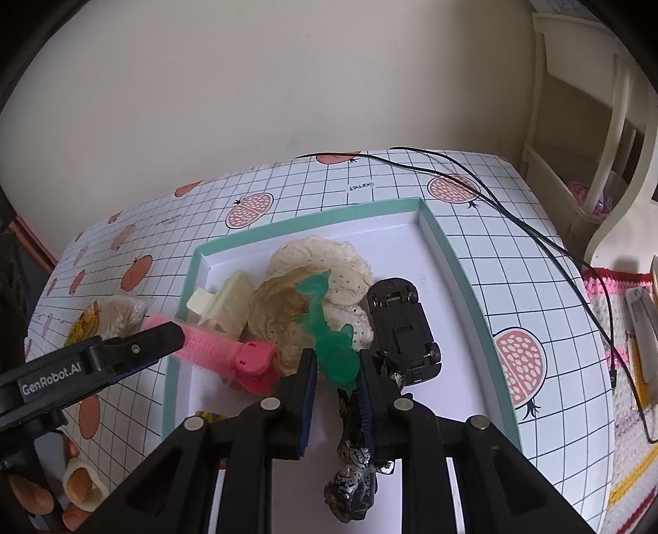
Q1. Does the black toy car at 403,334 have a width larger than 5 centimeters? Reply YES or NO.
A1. NO

